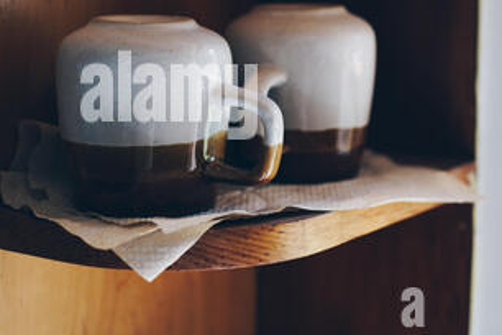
[request] If I'm looking through this camera, how far away is the folded napkin? Answer in a sentence.
[reply] I'd say 71.5 cm.
[request] Estimate the distance that separates the wooden shelf @ x=212, y=243 and the folded napkin @ x=232, y=201. Tell me briefly.
[reply] roughly 5.8 cm
[request] What's the z-distance of the wooden shelf @ x=212, y=243 from the camera? Tell me briefly.
[reply] 66.1 cm, roughly.
